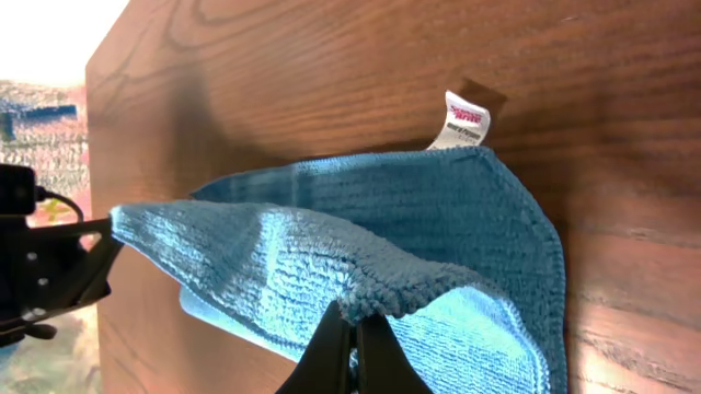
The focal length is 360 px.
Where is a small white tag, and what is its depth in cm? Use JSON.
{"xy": [466, 126], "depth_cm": 15.5}
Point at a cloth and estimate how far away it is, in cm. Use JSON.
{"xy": [412, 233], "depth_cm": 17.2}
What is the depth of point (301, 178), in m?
0.231
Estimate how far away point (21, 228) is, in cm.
27.5
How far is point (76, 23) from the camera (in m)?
0.640
